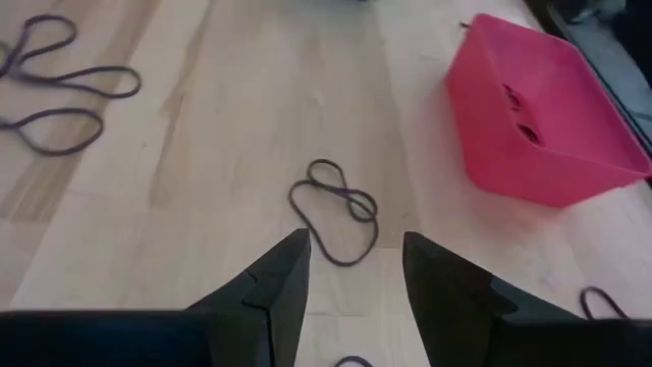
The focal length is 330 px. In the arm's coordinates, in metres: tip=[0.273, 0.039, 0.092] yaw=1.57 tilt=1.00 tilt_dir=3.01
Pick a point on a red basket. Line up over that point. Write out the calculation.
Red basket: pixel (526, 77)
Spot straight below the gripper: (309, 320)
Gap right in the picture ≈ 0.246 m
Gap up in the picture ≈ 0.282 m
Picture right, in the arm's axes = (cos(yaw), sin(yaw)) = (cos(1.57), sin(1.57)) = (0.001, 1.000)
Picture up, in the arm's axes = (-sin(yaw), cos(yaw)) = (-1.000, 0.001)
Move = gap right × picture right + gap up × picture up = 0.246 × (0.001, 1.000) + 0.282 × (-1.000, 0.001) = (-0.282, 0.246) m
Goal = tip + move = (0.273, 0.039) + (-0.282, 0.246) = (-0.009, 0.285) m
Length of the move = √((-0.282)² + 0.246²) = 0.374 m
Lined up before the move (within 0.02 m)? 0.374 ≥ 0.02, so no
